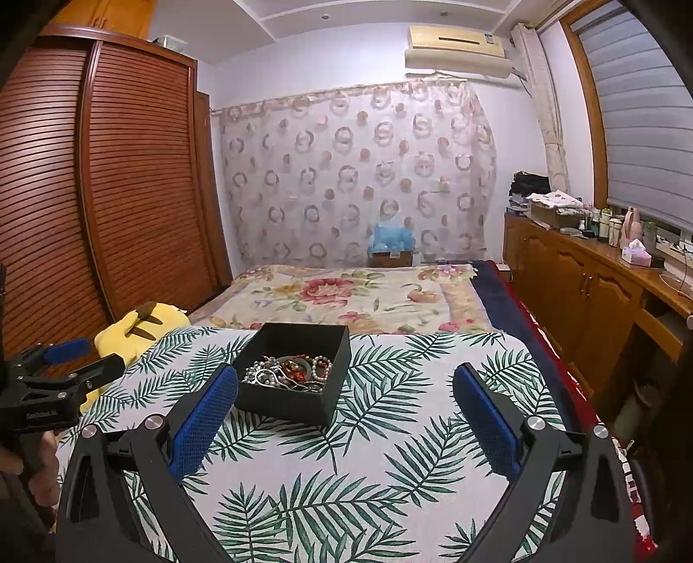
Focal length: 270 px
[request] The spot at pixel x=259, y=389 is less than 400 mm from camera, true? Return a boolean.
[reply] true
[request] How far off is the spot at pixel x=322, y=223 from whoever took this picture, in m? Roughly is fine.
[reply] approximately 2.18 m
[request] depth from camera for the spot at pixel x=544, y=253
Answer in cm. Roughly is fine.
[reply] approximately 134 cm
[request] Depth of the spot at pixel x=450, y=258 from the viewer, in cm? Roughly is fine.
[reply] approximately 211 cm
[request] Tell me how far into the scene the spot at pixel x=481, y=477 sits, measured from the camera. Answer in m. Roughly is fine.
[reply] approximately 0.18 m
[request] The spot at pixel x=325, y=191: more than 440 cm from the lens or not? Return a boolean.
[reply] false
